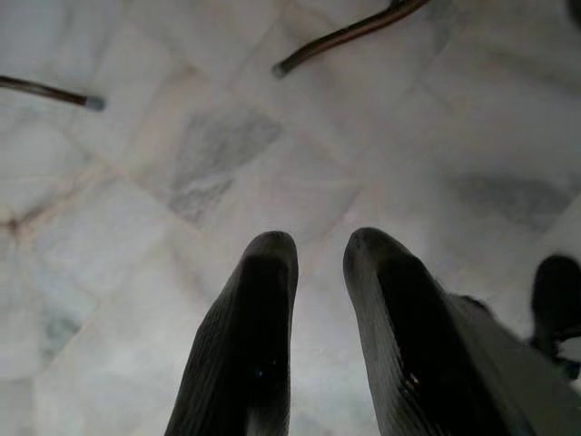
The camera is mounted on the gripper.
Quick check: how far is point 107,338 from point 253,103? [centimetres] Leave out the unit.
54.4
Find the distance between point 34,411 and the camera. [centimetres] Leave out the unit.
76.4
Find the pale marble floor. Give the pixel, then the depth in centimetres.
182,164, 71.7 centimetres
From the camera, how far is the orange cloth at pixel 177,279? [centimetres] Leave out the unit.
Orange cloth not visible
